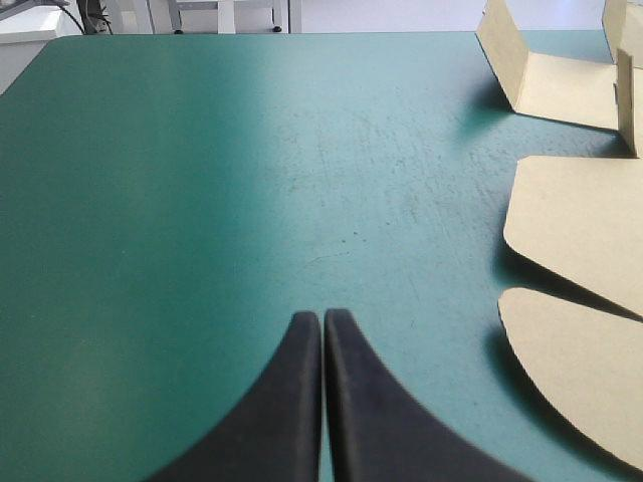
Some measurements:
How far is the smooth teal-green cover @ column 201, row 202 from where the picture was taken?
roughly 43.1 cm
How far back from the lens is the surface at column 602, row 440?
roughly 27.4 cm
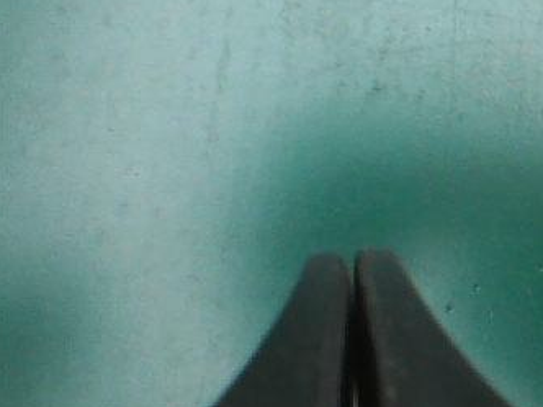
How far is the surface at column 329, row 174 from where the picture was taken?
roughly 27.6 cm
How far back from the lens is the surface at column 525, row 393?
roughly 29.7 cm
